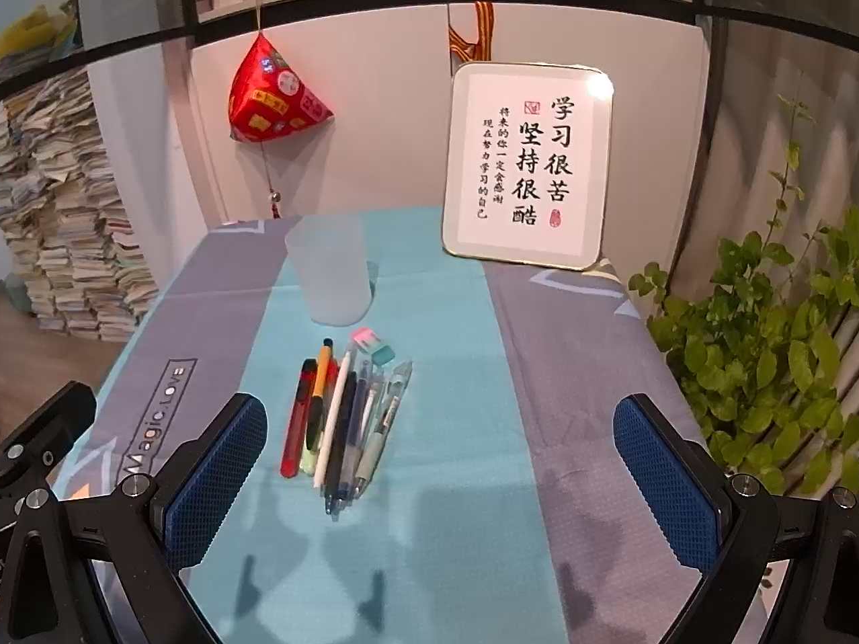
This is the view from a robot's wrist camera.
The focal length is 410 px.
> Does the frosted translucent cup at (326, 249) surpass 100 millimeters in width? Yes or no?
No.
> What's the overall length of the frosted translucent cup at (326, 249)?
In real life, the frosted translucent cup at (326, 249) is about 114 millimeters long.
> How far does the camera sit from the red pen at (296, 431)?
The depth of the red pen at (296, 431) is 303 millimeters.
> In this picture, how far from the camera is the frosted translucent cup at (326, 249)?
The distance between the lens and the frosted translucent cup at (326, 249) is 360 millimeters.
